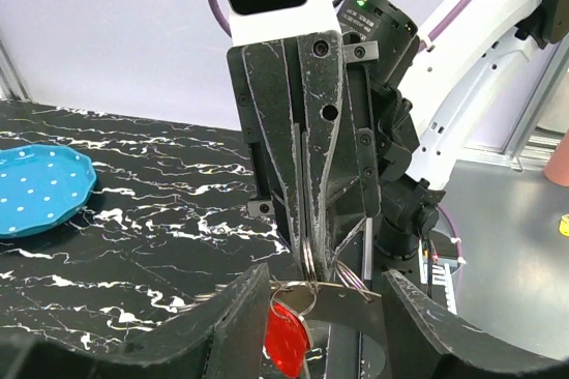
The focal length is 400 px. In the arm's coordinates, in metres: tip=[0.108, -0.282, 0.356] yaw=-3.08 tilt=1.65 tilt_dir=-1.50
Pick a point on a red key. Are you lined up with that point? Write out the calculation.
Red key: at (286, 340)
Spot straight below the gripper: (325, 289)
Offset right in the picture ≈ -0.013 m
Offset up in the picture ≈ -0.015 m
Picture right, in the arm's axes = (cos(yaw), sin(yaw)) = (cos(-3.08), sin(-3.08)) = (-0.998, -0.062)
Picture up, in the arm's axes = (-sin(yaw), cos(yaw)) = (0.062, -0.998)
Move = offset right × picture right + offset up × picture up = -0.013 × (-0.998, -0.062) + (-0.015) × (0.062, -0.998) = (0.012, 0.016) m
Target = tip + move = (0.108, -0.282) + (0.012, 0.016) = (0.120, -0.266) m
Length of the move = √(0.012² + 0.016²) = 0.02000 m
Lined up (within 0.02 m)? 0.02000 ≥ 0.02, so no
